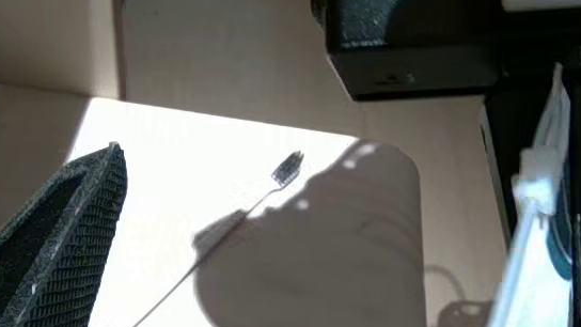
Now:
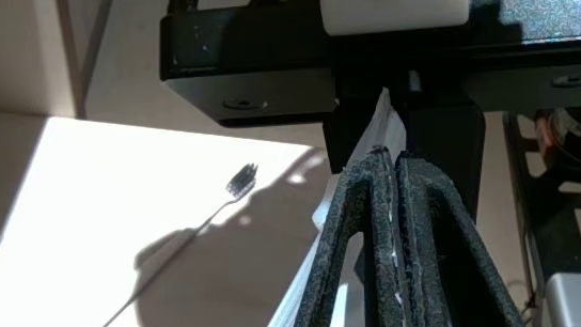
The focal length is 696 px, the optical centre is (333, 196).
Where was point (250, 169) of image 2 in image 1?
[296, 157]
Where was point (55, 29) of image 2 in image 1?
[107, 8]
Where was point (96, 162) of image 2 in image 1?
[140, 145]
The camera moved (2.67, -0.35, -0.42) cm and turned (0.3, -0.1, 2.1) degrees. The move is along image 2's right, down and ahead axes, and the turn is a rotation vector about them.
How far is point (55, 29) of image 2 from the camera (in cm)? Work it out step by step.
Match in image 1: (107, 8)
Lens distortion: small
With the camera's turn undone = (107, 8) rotated by (-0.3, 0.1, -2.1) degrees = (102, 20)
Parallax in x = 102 − 55 = 47 px
Pixels from centre = 102 − 333 = -231 px
Depth = (focal length × move right − pixels from centre × move ahead) / parallax = (696 × 2.67 − (-231) × (-0.42)) / 47 = (1858.32 − 97.02) / 47 = 1761.3 / 47 = 37.5 cm
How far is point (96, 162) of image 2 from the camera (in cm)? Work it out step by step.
Match in image 1: (140, 145)
Lens distortion: small
With the camera's turn undone = (140, 145) rotated by (-0.3, 0.1, -2.1) degrees = (140, 156)
Parallax in x = 140 − 96 = 44 px
Pixels from centre = 140 − 333 = -193 px
Depth = (focal length × move right − pixels from centre × move ahead) / parallax = (696 × 2.67 − (-193) × (-0.42)) / 44 = (1858.32 − 81.06) / 44 = 1777.26 / 44 = 40.4 cm
